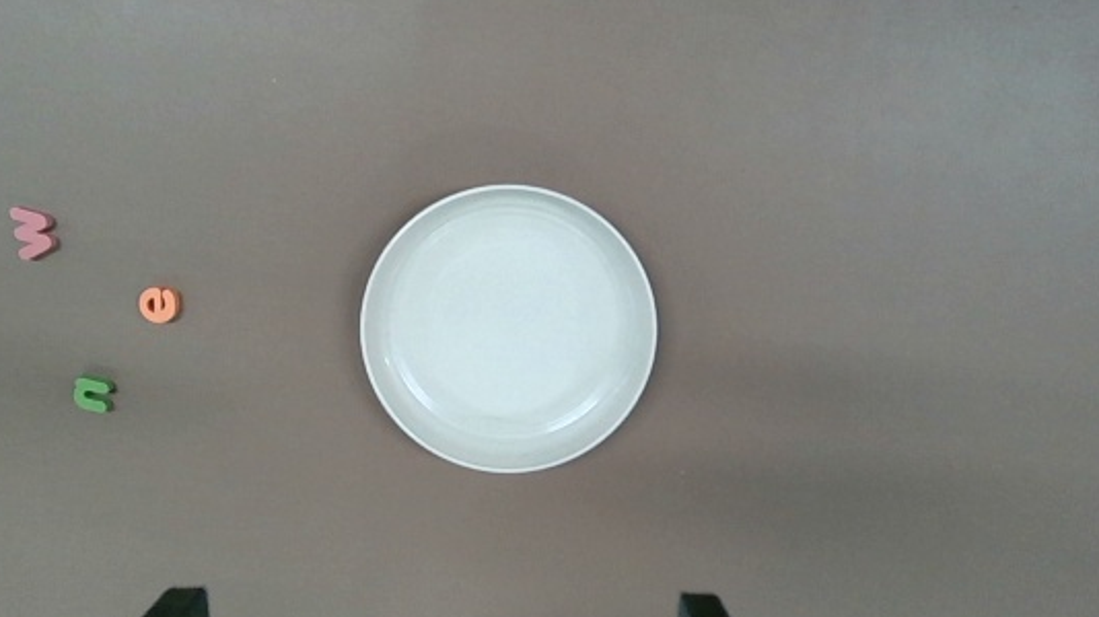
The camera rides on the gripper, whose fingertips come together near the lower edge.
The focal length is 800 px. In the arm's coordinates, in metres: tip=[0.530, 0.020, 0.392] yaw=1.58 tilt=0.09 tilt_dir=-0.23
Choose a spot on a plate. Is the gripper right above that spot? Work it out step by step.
Plate: pixel (509, 317)
Spot straight below the gripper: (493, 296)
Error right in the image ≈ 0.011 m
Error up in the image ≈ -0.015 m
Image right, in the arm's axes = (cos(yaw), sin(yaw)) = (cos(1.58), sin(1.58)) = (-0.009, 1.000)
Image up, in the arm's axes = (-sin(yaw), cos(yaw)) = (-1.000, -0.009)
Move = error right × image right + error up × image up = 0.011 × (-0.009, 1.000) + (-0.015) × (-1.000, -0.009) = (0.015, 0.011) m
Goal = tip + move = (0.530, 0.020) + (0.015, 0.011) = (0.545, 0.031) m
Length of the move = √(0.015² + 0.011²) = 0.019 m
Lined up (within 0.02 m)? 0.019 < 0.02, so yes
